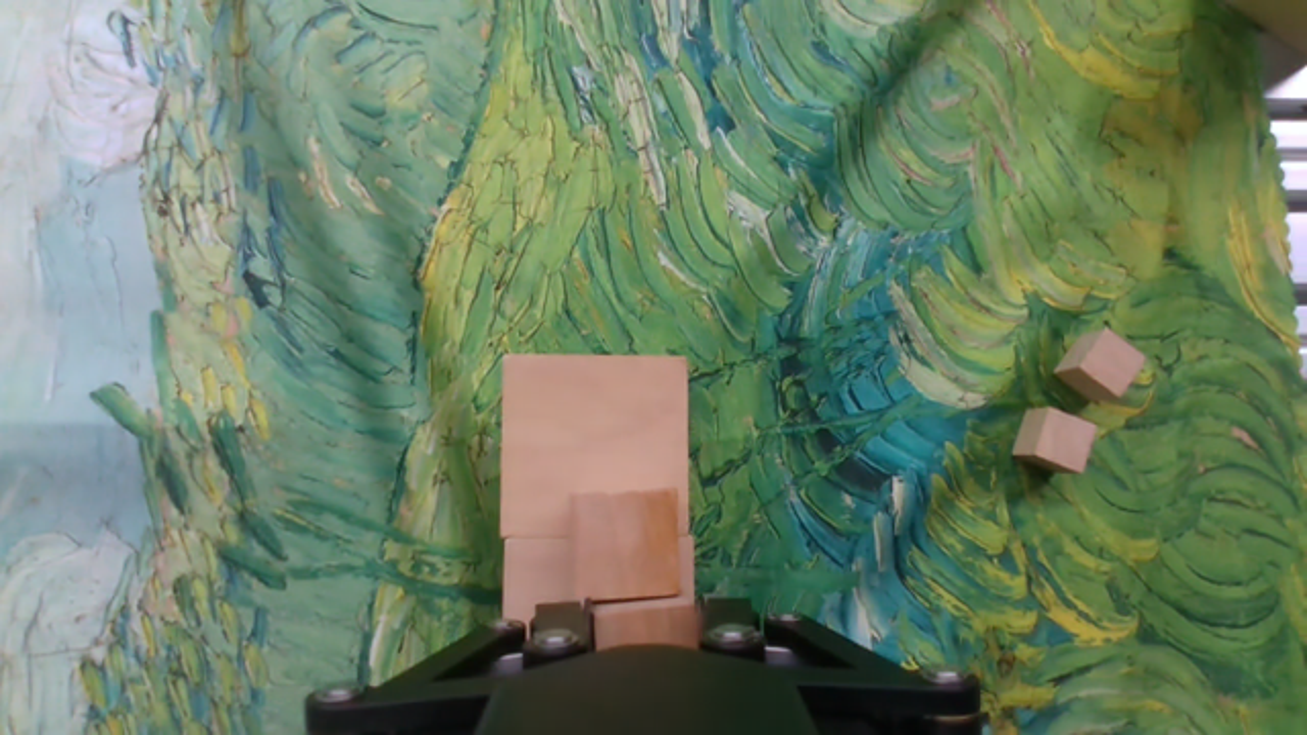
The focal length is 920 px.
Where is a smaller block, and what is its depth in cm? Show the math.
Location: (1054, 437)
Edge pixels: (1046, 468), (1064, 414)
Span in the image = √((1064 − 1046)² + (468 − 414)²) = 57 px
Physical span ≈ 2.2 cm
Depth = focal length × physical span ÷ span in the image = 920 × 2.2 ÷ 57 = 35.5 cm
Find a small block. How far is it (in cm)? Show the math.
Location: (623, 523)
Edge pixels: (622, 494), (628, 598)
Span in the image = √((628 − 622)² + (598 − 494)²) = 104 px
Physical span ≈ 3.0 cm
Depth = focal length × physical span ÷ span in the image = 920 × 3.0 ÷ 104 = 26.5 cm
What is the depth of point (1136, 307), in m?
0.381
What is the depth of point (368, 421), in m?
0.348
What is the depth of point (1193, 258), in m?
0.386
